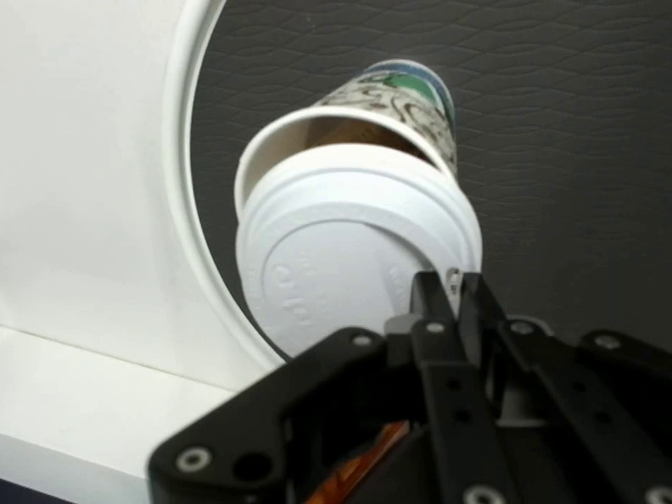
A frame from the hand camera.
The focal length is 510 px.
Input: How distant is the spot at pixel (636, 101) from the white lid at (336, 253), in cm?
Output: Around 17.9 centimetres.
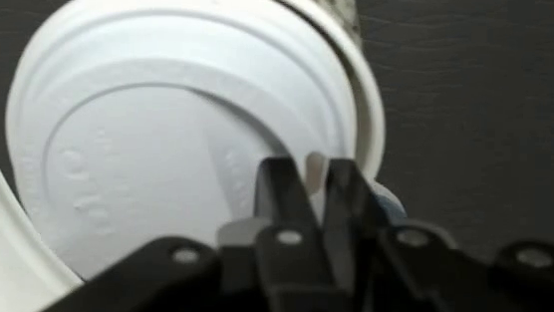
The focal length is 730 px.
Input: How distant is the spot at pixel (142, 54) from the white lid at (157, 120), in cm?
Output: Around 1.6 centimetres.
